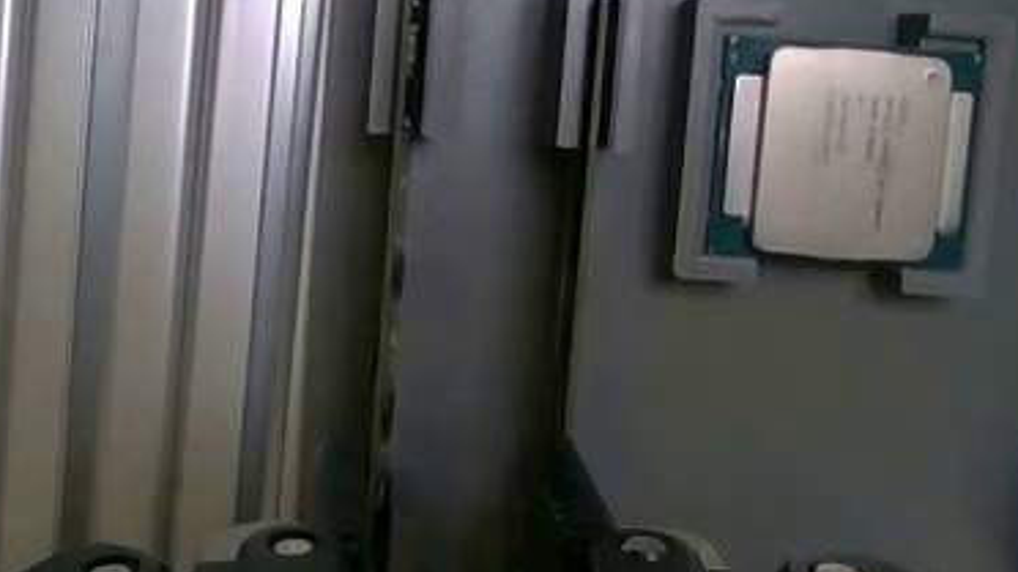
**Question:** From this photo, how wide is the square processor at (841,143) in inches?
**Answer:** 2.0

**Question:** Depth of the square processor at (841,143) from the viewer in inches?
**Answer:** 8.4

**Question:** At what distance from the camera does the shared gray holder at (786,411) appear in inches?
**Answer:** 9.1

